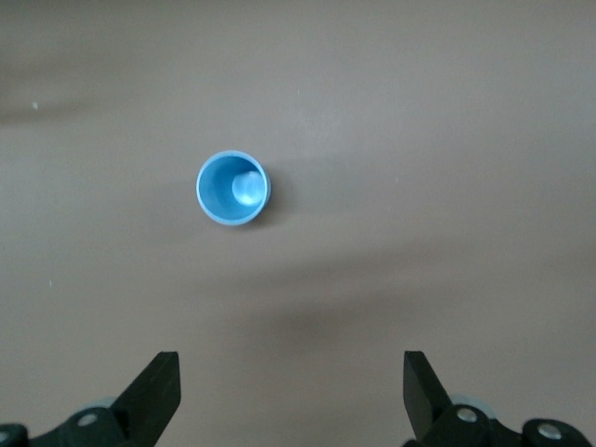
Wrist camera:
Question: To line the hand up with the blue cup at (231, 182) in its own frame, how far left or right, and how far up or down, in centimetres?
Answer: 10.6 to the left, then 7.6 up

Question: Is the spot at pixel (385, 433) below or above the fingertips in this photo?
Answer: below

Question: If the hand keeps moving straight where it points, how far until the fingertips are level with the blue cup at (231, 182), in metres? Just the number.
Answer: 0.364

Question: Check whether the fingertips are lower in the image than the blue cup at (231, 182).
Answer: yes

